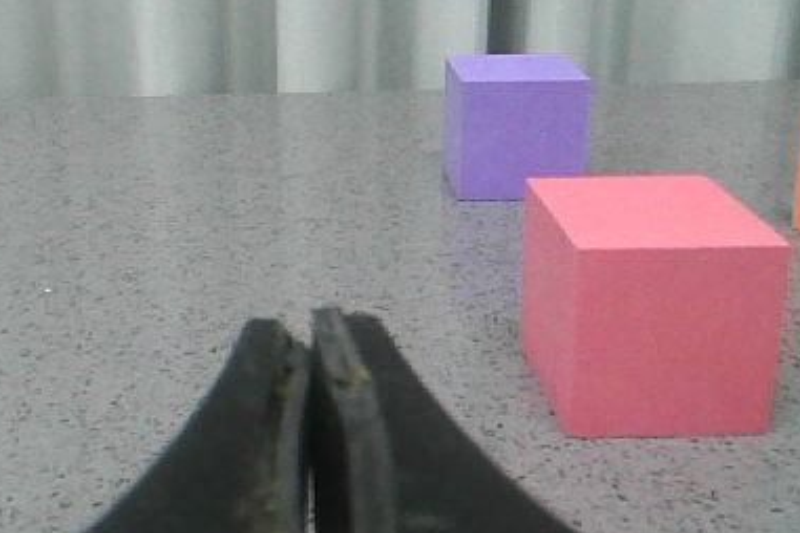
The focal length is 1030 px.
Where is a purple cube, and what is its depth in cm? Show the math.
Pixel: (517, 108)
Opposite edges: (518, 55), (518, 198)
Size in the image = 198 - 55 = 143 px
Actual size ≈ 7.3 cm
Depth = focal length * actual size / size in the image = 1030 * 7.3 / 143 = 52.6 cm
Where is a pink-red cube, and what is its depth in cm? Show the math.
Pixel: (656, 280)
Opposite edges: (523, 306), (784, 306)
Size in the image = 784 - 523 = 261 px
Actual size ≈ 8.0 cm
Depth = focal length * actual size / size in the image = 1030 * 8.0 / 261 = 31.6 cm
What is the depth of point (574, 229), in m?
0.298
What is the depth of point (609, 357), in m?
0.295
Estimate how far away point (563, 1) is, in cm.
71.6
